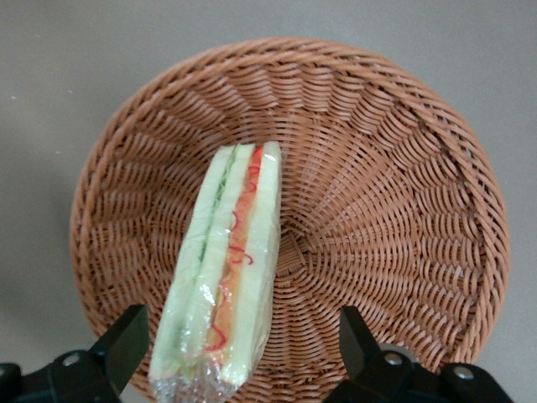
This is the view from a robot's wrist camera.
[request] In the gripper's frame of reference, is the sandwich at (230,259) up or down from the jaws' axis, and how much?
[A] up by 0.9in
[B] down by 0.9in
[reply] A
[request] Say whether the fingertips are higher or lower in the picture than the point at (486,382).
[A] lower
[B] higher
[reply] B
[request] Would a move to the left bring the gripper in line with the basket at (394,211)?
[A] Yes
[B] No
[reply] B
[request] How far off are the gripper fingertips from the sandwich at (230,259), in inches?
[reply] 1.1in
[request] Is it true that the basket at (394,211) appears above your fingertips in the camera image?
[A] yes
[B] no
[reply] A
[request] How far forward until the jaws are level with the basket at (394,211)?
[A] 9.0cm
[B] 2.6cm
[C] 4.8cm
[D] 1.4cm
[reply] A
